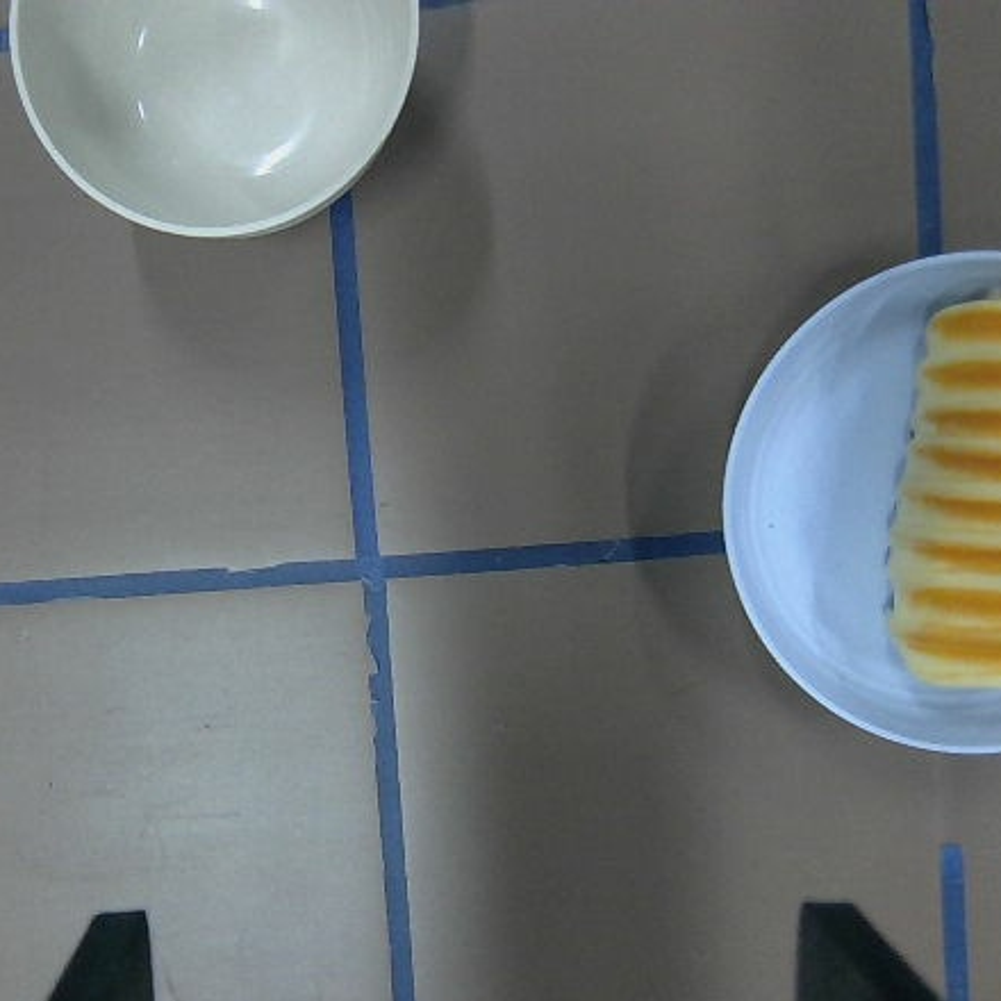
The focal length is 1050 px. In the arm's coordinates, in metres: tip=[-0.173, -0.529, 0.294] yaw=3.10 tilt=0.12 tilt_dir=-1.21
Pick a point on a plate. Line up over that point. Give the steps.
Plate: at (817, 453)
Where the gripper would land: (452, 676)
Error right in the image ~ 0.155 m
Error up in the image ~ 0.093 m
Image right, in the arm's axes = (cos(yaw), sin(yaw)) = (cos(3.10), sin(3.10)) = (-0.999, 0.042)
Image up, in the arm's axes = (-sin(yaw), cos(yaw)) = (-0.042, -0.999)
Move = error right * image right + error up * image up = 0.155 * (-0.999, 0.042) + 0.093 * (-0.042, -0.999) = (-0.159, -0.086) m
New position = tip + move = (-0.173, -0.529) + (-0.159, -0.086) = (-0.332, -0.615) m
Length of the move = sqrt((-0.159)**2 + (-0.086)**2) = 0.181 m
Lined up already (within 0.02 m)? 0.181 >= 0.02, so no
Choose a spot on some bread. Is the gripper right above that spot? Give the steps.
Bread: at (983, 540)
Where the gripper would land: (452, 676)
Error right in the image ~ 0.202 m
Error up in the image ~ 0.055 m
Image right, in the arm's axes = (cos(yaw), sin(yaw)) = (cos(3.10), sin(3.10)) = (-0.999, 0.042)
Image up, in the arm's axes = (-sin(yaw), cos(yaw)) = (-0.042, -0.999)
Move = error right * image right + error up * image up = 0.202 * (-0.999, 0.042) + 0.055 * (-0.042, -0.999) = (-0.204, -0.046) m
New position = tip + move = (-0.173, -0.529) + (-0.204, -0.046) = (-0.377, -0.575) m
Length of the move = sqrt((-0.204)**2 + (-0.046)**2) = 0.209 m
Lined up (within 0.02 m)? 0.209 >= 0.02, so no
